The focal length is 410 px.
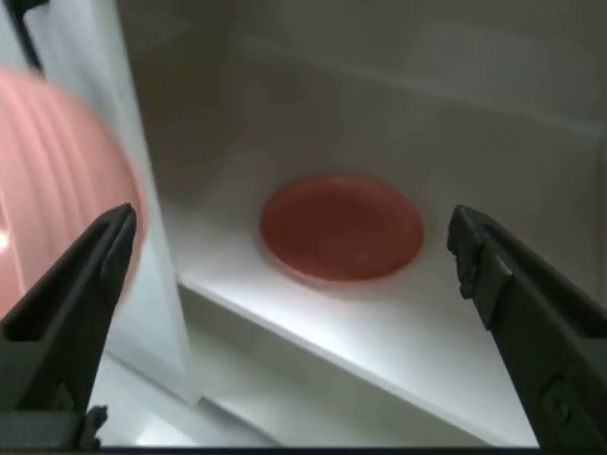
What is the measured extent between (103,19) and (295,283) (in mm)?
259

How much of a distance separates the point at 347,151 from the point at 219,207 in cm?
18.1

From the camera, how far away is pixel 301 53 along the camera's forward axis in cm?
70.2

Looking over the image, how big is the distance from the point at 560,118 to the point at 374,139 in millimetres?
280

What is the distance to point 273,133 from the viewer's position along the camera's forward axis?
0.54 m

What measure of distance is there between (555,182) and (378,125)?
0.717ft

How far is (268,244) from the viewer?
0.40 metres

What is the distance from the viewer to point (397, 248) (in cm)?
40.2

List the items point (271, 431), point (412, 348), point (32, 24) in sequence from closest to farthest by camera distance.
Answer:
point (32, 24), point (412, 348), point (271, 431)

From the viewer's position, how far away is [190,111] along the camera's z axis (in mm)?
560

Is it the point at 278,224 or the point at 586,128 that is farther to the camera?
the point at 586,128

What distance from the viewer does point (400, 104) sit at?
1.972 ft

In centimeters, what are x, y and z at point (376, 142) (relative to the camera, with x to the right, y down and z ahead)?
(9.2, -10.9, 54.2)

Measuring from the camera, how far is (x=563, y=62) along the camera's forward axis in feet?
1.85

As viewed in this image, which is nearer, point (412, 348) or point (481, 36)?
point (412, 348)

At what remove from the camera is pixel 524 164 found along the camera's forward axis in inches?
20.93

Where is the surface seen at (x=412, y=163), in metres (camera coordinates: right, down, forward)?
(0.131, -0.077, 0.516)

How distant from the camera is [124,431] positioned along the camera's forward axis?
64.8 cm

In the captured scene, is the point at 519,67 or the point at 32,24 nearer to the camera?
the point at 32,24

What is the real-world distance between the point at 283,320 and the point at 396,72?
47.0cm

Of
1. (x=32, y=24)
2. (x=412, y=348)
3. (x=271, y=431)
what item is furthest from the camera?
(x=271, y=431)

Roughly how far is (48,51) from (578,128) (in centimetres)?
64.5

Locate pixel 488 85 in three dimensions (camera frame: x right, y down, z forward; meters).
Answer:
(0.266, -0.205, 0.623)
